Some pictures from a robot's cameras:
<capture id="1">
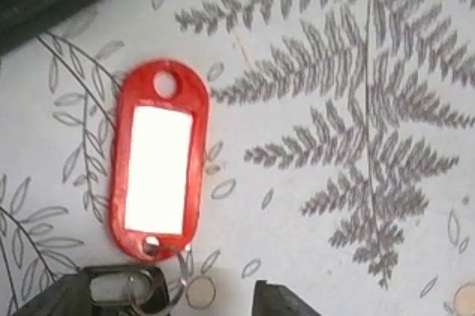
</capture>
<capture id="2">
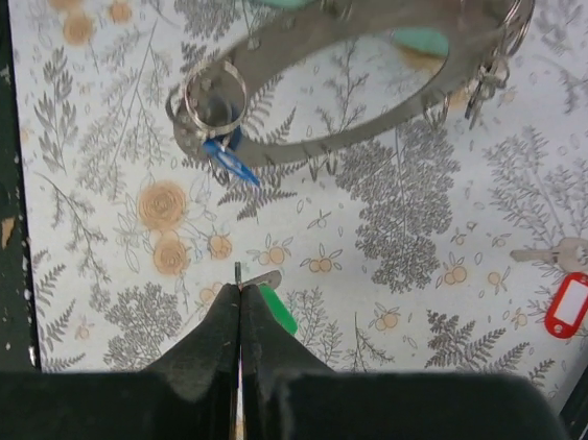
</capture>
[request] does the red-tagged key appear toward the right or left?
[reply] Right
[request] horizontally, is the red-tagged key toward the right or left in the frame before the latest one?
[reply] Left
